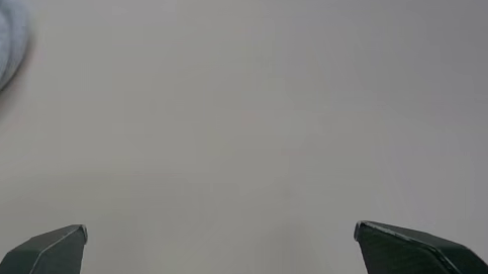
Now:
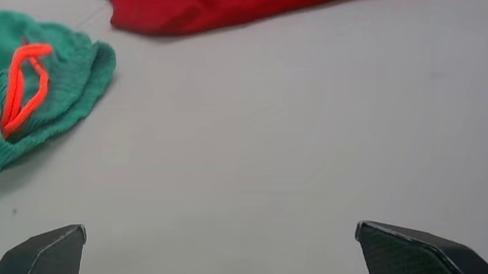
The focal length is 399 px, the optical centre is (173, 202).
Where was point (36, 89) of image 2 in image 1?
out of view
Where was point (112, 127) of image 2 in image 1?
out of view
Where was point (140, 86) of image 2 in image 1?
out of view
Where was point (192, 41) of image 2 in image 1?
out of view
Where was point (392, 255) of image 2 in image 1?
on the gripper
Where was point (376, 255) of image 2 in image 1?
on the gripper
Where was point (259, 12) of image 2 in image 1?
out of view
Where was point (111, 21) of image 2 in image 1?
out of view
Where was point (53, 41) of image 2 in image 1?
out of view
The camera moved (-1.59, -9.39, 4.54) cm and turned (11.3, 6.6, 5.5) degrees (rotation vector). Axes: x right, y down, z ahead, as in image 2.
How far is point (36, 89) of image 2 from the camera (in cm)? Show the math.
Same point in image 1: out of view, so can't triangulate
Depth ~ 26.6 cm
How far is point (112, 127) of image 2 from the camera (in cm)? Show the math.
Same point in image 1: out of view, so can't triangulate
Depth ~ 26.5 cm
